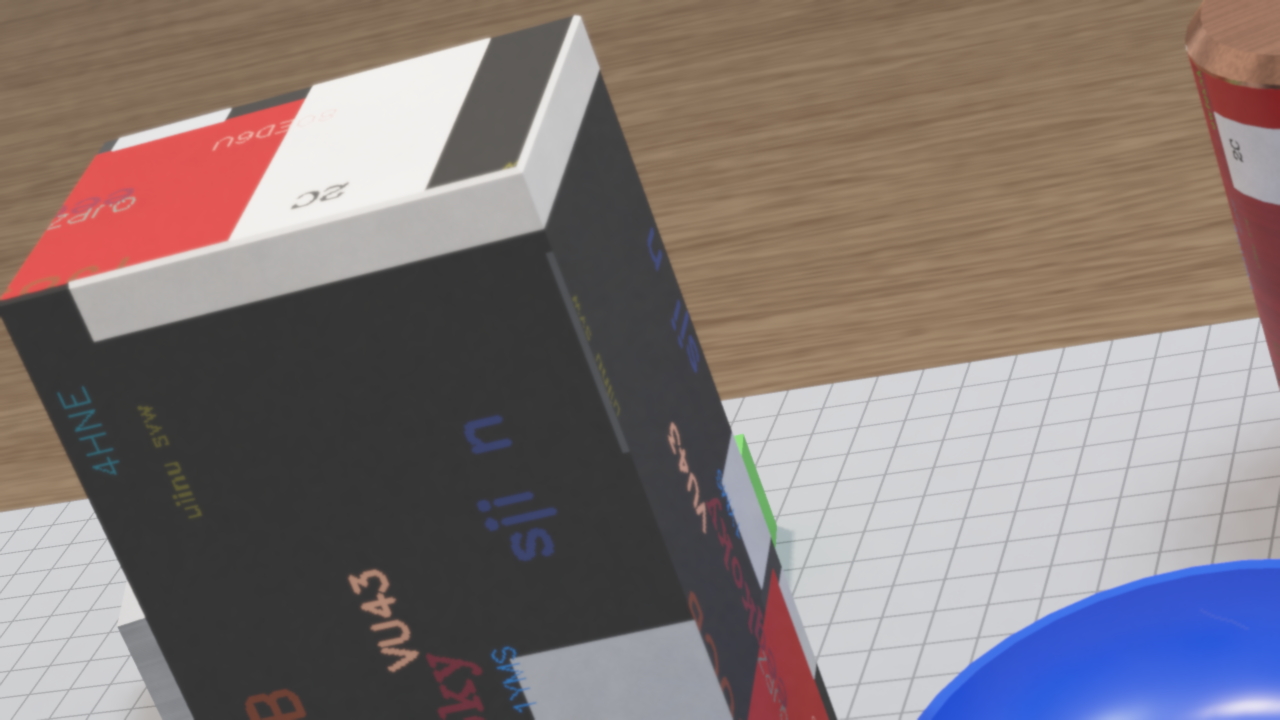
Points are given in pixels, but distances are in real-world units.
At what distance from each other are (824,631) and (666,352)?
0.13 m

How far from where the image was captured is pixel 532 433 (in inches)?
19.94

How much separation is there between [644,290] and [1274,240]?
0.13 m

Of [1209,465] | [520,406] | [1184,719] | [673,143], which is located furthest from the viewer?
[673,143]

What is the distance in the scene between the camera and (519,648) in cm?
52.8

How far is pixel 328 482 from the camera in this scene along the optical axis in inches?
20.33

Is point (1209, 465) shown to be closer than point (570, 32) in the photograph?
No

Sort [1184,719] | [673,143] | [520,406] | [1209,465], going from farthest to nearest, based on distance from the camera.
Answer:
[673,143], [1209,465], [1184,719], [520,406]

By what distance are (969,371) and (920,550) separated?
0.08 m

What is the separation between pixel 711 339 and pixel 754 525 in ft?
7.13

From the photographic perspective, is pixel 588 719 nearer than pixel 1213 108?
Yes

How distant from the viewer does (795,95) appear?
3193 mm

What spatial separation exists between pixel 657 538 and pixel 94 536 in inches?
13.10

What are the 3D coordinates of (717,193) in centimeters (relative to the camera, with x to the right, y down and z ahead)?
(7.8, -16.7, 303.4)

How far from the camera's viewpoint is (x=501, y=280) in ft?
1.62

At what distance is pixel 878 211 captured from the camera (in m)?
2.87

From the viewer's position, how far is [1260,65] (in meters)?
0.56

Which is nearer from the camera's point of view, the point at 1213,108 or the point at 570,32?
the point at 570,32

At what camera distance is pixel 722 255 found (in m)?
2.90

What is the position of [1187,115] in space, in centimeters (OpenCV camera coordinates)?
(51.4, -22.9, 283.0)

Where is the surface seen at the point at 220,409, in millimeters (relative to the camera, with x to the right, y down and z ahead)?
(-71, 8, 512)

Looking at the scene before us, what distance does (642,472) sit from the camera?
1.674 ft

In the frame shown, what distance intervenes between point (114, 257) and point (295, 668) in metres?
0.08
